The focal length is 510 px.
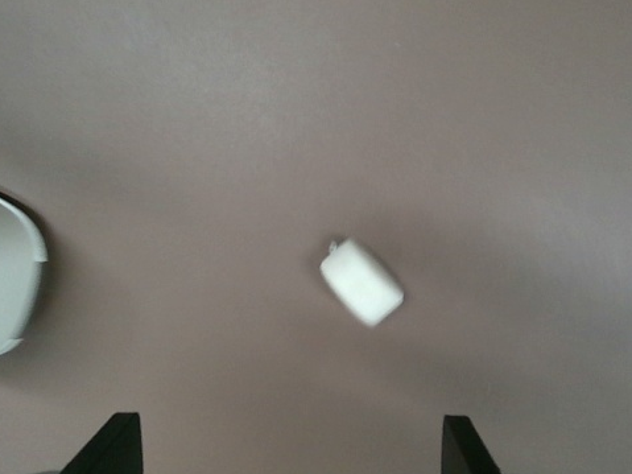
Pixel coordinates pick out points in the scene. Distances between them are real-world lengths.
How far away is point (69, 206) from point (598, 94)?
412 millimetres

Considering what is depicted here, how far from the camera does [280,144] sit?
390 millimetres

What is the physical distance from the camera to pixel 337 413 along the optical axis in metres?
0.422

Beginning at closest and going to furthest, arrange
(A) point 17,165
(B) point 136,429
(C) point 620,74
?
1. (B) point 136,429
2. (C) point 620,74
3. (A) point 17,165

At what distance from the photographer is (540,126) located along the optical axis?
381 millimetres

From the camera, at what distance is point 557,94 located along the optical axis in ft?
1.237

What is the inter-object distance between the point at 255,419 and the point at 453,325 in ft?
0.596

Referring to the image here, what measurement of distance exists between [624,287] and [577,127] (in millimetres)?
132

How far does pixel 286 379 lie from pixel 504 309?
0.185 m

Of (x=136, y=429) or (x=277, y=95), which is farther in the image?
(x=277, y=95)

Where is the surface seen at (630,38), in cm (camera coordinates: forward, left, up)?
(37.0, -22.8, 14.4)

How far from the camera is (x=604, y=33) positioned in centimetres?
36.9

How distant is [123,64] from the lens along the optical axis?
1.265 ft

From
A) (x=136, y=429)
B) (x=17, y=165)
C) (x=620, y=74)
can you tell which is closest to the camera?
(x=136, y=429)

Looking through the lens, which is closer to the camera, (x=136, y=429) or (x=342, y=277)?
(x=136, y=429)

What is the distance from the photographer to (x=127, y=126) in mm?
392

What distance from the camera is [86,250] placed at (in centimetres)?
40.8

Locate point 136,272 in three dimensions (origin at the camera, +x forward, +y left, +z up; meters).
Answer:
(0.409, 0.143, -0.029)

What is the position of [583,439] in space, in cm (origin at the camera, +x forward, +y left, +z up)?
(41.7, -22.4, -16.9)

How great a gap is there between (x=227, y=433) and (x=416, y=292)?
198 millimetres

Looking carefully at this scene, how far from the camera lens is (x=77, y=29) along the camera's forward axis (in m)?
0.383

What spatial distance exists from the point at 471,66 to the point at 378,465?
0.329 meters

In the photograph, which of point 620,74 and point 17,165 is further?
point 17,165
